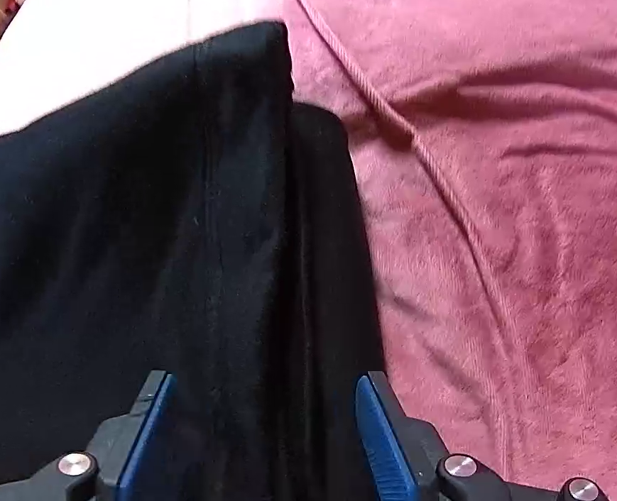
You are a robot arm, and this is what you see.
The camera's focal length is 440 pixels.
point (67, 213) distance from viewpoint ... 15.7 centimetres
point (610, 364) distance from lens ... 13.8 centimetres
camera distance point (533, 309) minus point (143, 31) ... -16.7 centimetres
